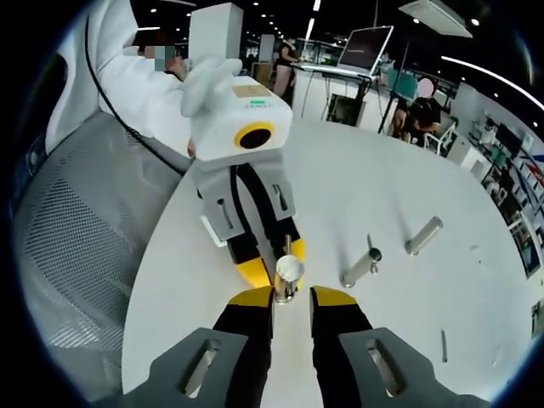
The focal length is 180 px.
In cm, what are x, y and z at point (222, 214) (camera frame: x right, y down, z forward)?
(-4.8, 0.6, 13.7)

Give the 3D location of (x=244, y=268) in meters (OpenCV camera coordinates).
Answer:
(-0.030, 0.048, 0.134)

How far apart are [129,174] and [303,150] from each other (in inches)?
12.47

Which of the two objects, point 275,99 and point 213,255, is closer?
point 275,99

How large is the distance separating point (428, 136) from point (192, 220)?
2.31 m

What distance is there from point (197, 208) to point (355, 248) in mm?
211

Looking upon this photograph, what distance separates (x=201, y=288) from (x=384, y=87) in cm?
213.5

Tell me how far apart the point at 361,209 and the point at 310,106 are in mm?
1852

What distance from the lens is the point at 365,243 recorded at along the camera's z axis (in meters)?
0.21

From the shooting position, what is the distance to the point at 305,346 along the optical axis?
0.13 metres

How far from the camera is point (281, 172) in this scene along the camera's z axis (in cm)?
16.9

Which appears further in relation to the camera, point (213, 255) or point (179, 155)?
point (179, 155)

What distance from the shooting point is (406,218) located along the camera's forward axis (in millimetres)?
252

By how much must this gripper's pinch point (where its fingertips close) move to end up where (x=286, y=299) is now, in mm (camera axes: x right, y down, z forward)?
(-1, 20, 20)

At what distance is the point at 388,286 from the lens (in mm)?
173

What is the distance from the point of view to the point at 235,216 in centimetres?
14.1

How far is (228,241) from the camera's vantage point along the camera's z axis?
0.444 ft

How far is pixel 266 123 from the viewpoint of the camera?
0.10 m

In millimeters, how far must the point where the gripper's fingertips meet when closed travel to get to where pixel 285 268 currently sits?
24

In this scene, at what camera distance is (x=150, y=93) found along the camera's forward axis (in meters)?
0.12

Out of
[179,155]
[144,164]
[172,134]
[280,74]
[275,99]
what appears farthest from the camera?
[280,74]

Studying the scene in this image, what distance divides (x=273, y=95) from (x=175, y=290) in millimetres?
196

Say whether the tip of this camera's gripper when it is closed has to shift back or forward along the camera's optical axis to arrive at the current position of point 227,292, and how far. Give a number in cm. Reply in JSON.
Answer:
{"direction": "forward", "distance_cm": 3.1}

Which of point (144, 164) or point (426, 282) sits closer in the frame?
point (426, 282)

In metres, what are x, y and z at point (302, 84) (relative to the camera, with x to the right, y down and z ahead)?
(0.204, -1.315, 1.592)

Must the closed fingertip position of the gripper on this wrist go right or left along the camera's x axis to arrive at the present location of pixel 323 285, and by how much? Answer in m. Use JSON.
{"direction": "right", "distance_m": 0.038}

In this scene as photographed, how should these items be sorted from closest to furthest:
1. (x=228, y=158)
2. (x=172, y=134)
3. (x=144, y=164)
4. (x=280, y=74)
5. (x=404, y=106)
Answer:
(x=228, y=158)
(x=172, y=134)
(x=144, y=164)
(x=404, y=106)
(x=280, y=74)
